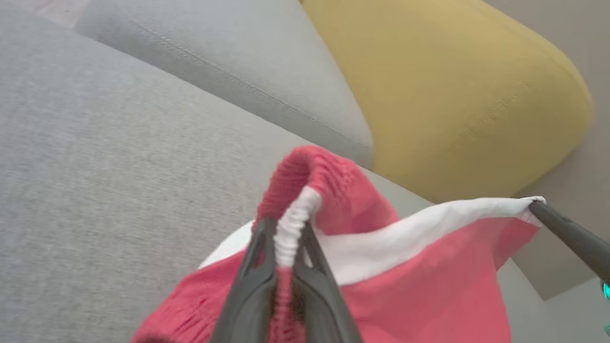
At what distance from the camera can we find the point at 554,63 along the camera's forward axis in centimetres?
58.3

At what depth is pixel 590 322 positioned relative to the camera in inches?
30.37

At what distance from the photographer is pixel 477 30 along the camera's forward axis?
681 mm

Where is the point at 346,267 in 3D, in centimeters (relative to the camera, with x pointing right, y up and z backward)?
(1.6, -3.8, -12.3)

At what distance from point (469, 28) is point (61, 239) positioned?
791mm

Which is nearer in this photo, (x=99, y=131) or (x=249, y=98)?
(x=99, y=131)

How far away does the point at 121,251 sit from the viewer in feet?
0.48

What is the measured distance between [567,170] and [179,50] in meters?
0.82

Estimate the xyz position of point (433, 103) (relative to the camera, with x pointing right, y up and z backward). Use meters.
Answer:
(0.262, 0.139, -0.678)

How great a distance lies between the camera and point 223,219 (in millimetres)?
201

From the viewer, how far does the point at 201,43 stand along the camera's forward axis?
0.47 metres

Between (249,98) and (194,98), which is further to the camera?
(249,98)

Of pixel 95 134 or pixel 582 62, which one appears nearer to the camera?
pixel 95 134

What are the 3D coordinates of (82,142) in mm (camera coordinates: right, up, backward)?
(-131, 18, -177)

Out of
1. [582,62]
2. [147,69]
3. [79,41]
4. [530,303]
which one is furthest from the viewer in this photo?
[582,62]

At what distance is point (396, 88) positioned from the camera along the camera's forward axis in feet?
2.54

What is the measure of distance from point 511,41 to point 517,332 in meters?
0.52

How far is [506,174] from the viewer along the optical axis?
0.69 meters

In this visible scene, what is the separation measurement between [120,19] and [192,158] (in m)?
0.32

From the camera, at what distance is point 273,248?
86 millimetres

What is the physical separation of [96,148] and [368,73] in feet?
2.61

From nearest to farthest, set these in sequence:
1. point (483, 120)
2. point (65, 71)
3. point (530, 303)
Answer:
point (65, 71), point (530, 303), point (483, 120)

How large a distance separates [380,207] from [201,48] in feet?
1.40
